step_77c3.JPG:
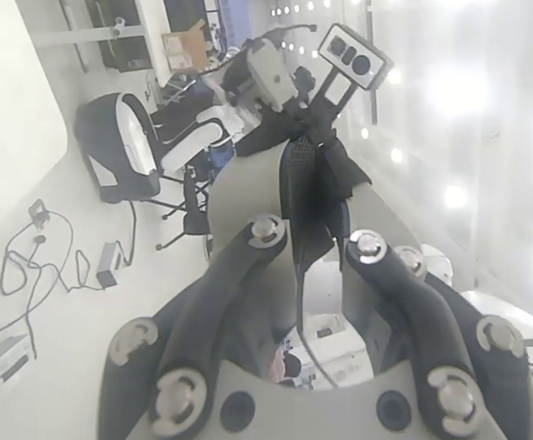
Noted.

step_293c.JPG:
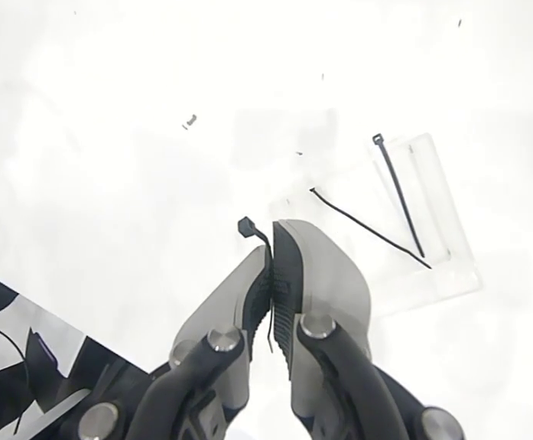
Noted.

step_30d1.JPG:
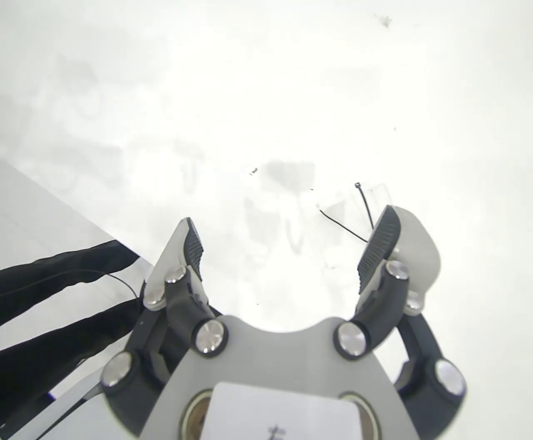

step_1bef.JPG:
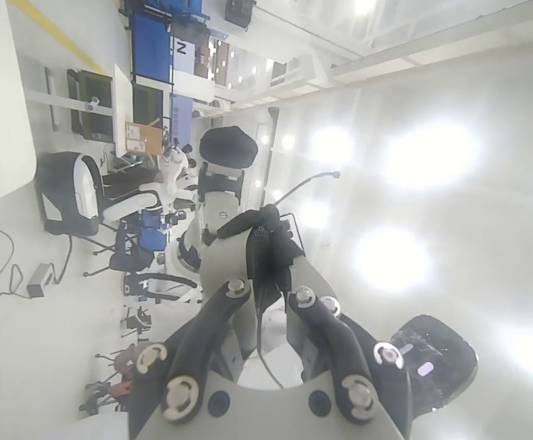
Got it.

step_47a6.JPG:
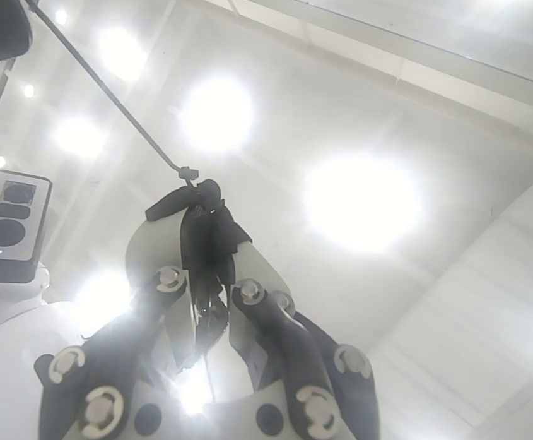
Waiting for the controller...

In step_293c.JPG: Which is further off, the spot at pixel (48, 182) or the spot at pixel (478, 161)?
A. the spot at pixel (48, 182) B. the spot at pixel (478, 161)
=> A
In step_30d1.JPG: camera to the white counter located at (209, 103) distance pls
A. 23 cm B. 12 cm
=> A
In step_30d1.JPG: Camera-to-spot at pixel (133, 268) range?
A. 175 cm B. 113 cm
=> B
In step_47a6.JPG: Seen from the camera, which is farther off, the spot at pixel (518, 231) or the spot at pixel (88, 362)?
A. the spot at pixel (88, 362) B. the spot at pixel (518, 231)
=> B
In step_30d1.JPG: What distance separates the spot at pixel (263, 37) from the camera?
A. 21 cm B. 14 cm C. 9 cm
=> A
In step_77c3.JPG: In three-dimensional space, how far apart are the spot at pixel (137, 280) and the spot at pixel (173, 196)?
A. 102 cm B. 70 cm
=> A
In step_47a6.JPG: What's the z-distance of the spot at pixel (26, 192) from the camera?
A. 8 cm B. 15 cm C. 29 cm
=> B
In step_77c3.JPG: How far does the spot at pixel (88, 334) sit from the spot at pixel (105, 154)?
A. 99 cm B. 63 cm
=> A
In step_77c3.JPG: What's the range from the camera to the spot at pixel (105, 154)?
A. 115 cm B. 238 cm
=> B
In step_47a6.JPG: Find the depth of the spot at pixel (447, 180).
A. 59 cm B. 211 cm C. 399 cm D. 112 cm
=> C
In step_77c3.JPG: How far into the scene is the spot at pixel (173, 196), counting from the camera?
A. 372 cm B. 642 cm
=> A
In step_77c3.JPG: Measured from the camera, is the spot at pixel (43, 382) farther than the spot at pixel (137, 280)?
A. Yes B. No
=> B
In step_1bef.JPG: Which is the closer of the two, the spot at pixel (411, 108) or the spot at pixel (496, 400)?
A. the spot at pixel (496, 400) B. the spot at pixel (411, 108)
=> A
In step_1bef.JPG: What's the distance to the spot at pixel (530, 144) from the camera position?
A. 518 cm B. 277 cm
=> B
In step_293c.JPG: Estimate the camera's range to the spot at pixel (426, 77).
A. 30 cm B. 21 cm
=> B
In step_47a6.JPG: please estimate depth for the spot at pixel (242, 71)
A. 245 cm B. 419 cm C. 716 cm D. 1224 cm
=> B
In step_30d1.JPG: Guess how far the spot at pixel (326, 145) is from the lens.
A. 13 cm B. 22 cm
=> B
